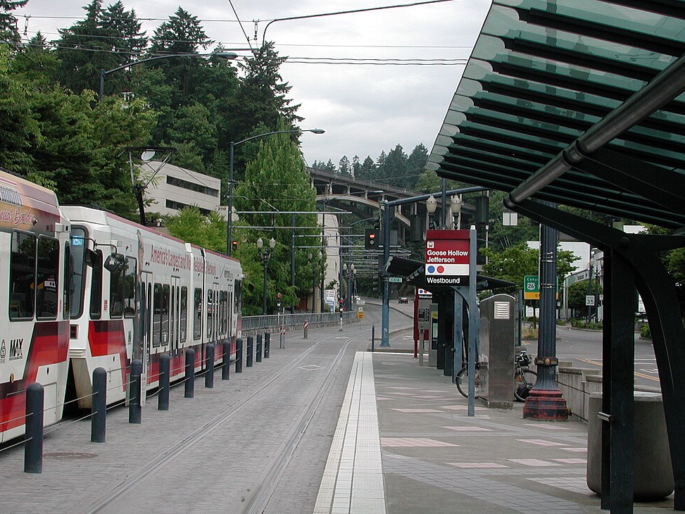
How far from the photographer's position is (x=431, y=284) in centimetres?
2117

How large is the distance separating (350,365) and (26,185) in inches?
930

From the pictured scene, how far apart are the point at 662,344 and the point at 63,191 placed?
87.6ft

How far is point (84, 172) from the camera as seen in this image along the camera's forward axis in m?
31.5

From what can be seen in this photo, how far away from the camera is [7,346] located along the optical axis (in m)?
11.0

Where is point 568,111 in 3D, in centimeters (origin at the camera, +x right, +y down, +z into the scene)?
(162, -104, 697)

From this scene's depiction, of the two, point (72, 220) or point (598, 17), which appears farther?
point (72, 220)

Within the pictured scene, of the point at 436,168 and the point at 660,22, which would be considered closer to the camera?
the point at 660,22

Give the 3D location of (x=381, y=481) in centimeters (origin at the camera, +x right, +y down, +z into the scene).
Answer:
(41, 235, 1014)

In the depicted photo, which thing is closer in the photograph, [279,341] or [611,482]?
[611,482]

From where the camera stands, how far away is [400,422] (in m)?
16.4

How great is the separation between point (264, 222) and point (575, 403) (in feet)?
206

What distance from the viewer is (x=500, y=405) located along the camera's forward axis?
19355mm

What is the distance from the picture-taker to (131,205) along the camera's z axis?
36.4m

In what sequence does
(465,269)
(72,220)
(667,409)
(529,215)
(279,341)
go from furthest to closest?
(279,341), (465,269), (72,220), (529,215), (667,409)

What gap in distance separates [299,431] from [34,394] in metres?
5.64

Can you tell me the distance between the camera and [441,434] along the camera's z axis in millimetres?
14747

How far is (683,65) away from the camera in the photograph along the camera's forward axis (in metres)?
4.89

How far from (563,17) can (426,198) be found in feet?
94.8

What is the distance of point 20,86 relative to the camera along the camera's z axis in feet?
80.1

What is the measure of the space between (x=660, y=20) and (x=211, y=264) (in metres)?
22.5

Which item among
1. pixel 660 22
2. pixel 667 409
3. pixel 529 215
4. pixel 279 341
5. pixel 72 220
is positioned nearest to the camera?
pixel 660 22

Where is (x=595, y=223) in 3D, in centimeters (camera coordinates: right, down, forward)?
(205, -27, 787)
